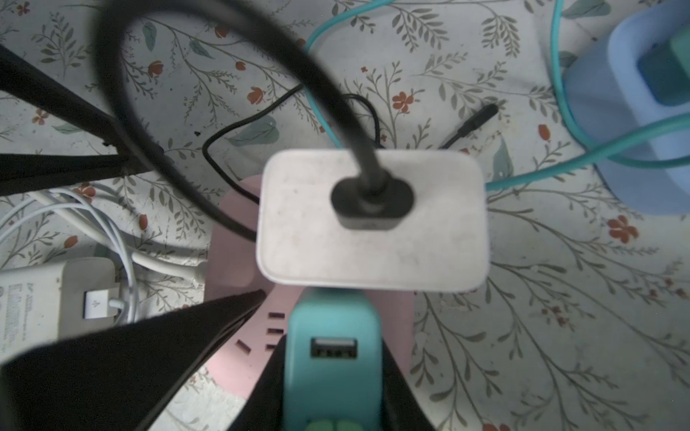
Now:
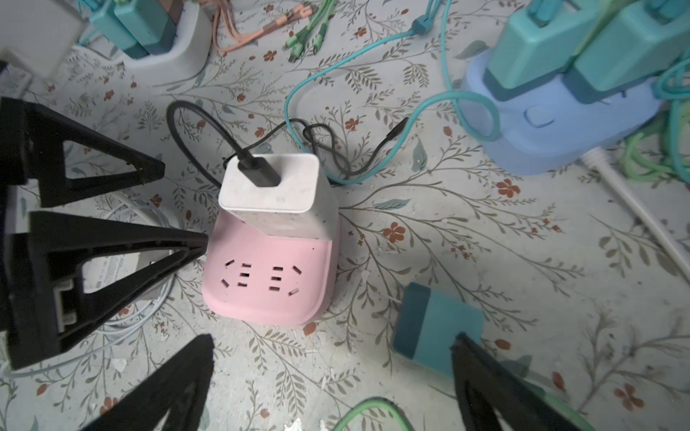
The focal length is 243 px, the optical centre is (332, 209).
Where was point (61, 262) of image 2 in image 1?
moved
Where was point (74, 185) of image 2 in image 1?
moved
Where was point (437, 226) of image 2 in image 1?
[524, 276]
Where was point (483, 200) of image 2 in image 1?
[588, 243]
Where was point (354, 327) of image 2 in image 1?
hidden
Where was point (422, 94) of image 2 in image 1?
[508, 68]
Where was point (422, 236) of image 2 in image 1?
[503, 289]
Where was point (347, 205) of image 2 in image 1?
hidden
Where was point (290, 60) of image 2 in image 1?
out of view
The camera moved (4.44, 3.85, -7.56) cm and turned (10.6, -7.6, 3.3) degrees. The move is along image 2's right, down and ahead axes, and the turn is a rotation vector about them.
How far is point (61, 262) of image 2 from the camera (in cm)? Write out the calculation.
In image 1: it moved, so can't triangulate
Estimated depth ≈ 9.8 cm
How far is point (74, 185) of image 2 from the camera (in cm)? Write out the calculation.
In image 1: it moved, so can't triangulate
Estimated depth ≈ 18.3 cm
